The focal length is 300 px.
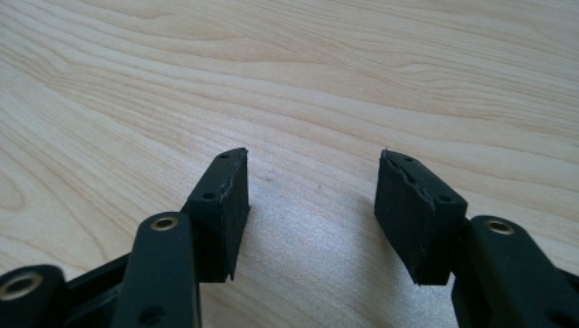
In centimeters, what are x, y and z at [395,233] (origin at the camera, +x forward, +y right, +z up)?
(8.4, 3.0, -2.0)

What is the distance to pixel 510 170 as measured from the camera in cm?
12.0

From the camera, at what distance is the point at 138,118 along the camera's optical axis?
0.440 feet

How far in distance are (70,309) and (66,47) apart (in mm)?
167

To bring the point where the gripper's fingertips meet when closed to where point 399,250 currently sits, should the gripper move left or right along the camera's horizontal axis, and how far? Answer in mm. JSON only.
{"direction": "right", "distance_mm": 22}

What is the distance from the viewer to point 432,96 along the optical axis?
5.72 inches

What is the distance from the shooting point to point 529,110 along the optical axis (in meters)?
0.141

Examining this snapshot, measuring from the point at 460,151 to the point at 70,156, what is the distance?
16.3 centimetres

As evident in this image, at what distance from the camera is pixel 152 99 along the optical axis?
0.465ft

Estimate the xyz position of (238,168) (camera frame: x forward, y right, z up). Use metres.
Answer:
(0.084, -0.014, -0.001)

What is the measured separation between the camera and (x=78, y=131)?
0.129 meters

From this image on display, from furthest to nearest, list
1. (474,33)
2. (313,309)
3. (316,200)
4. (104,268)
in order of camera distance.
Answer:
(474,33) → (316,200) → (313,309) → (104,268)

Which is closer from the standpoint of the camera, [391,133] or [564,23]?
[391,133]

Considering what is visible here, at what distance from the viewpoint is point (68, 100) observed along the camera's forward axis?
0.141 m

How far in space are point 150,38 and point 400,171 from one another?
0.161m

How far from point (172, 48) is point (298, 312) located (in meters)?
0.150

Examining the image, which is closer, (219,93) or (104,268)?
(104,268)

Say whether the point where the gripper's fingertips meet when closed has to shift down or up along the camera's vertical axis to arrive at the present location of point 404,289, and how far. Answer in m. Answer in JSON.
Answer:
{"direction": "down", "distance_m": 0.033}

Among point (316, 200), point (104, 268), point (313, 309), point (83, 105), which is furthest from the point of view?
point (83, 105)

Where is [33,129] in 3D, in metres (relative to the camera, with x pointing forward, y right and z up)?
(0.130, -0.113, 0.015)

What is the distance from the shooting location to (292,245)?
0.331ft

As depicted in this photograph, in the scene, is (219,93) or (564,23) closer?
(219,93)

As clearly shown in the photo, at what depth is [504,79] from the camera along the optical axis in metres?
0.153

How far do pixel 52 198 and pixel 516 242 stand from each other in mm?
144

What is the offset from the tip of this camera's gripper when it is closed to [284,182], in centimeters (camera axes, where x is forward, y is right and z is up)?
(0.3, -1.0, -0.1)

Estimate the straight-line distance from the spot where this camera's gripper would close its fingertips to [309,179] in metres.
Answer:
0.004

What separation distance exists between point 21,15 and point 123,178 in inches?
6.20
